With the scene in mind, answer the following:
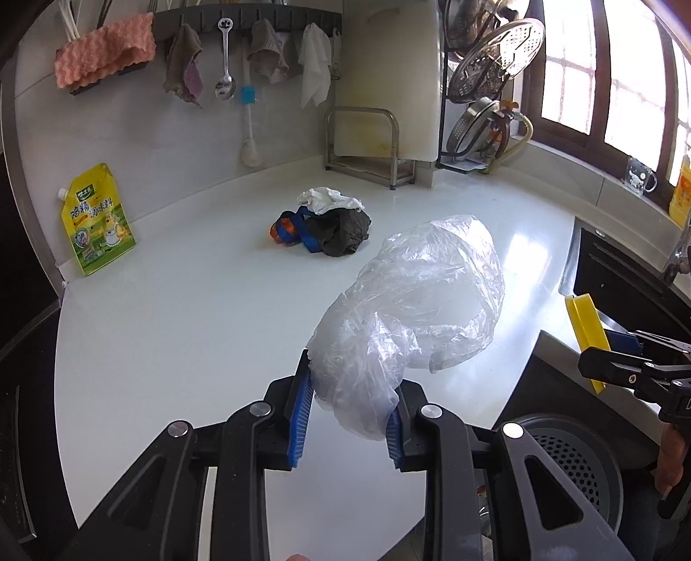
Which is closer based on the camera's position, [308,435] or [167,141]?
[308,435]

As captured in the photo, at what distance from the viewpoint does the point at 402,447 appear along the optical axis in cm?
6.5

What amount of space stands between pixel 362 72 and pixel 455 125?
23.1 centimetres

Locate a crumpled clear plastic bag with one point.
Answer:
(413, 304)

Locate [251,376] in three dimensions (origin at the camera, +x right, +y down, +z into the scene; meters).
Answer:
(-0.079, 0.080, 0.210)

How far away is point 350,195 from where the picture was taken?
0.52 metres

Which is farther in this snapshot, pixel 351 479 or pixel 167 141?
pixel 167 141

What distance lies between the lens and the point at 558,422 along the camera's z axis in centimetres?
21.6

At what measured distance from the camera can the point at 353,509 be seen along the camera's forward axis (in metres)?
0.13

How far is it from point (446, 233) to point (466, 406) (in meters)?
0.15

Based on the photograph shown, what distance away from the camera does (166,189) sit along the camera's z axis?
0.43 m

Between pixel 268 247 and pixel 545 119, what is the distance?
3.061ft

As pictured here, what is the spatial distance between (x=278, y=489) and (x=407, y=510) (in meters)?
0.09

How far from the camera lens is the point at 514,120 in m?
0.58

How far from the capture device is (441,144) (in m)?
0.52

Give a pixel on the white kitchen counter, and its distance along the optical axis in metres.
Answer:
[176, 331], 0.246 metres

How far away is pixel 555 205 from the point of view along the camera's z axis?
22.28 inches

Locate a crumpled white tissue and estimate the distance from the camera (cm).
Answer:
[328, 199], 35.8 cm

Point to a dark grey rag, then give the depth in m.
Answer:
[346, 233], 0.341 m

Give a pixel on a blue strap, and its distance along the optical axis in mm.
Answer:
(306, 235), 352 mm

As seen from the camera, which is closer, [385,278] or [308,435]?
[385,278]

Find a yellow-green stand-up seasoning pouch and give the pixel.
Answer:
(97,220)

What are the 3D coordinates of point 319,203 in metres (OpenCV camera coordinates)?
(-0.035, -0.105, 0.358)
